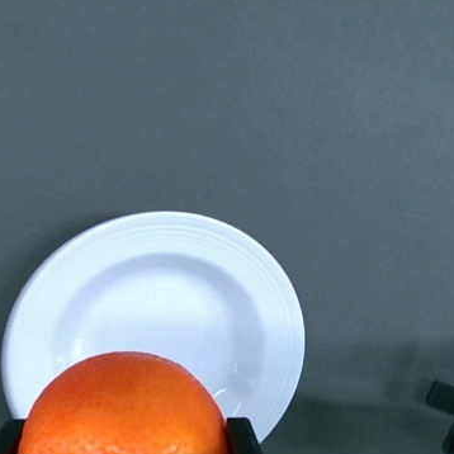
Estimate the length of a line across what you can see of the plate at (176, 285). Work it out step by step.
Real span: about 21.5 cm
Edge pixels: (14, 306), (303, 334)
Apparent span = sqrt((303 - 14)^2 + (334 - 306)^2) = 290 px
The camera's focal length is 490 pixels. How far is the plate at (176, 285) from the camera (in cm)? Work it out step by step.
Depth = focal length * real span / apparent span = 490 * 21.5 / 290 = 36.3 cm
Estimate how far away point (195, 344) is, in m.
0.390
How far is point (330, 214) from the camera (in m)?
0.386
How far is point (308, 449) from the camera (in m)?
0.441
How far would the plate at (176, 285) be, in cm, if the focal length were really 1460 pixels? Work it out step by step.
Depth = focal length * real span / apparent span = 1460 * 21.5 / 290 = 108.2 cm
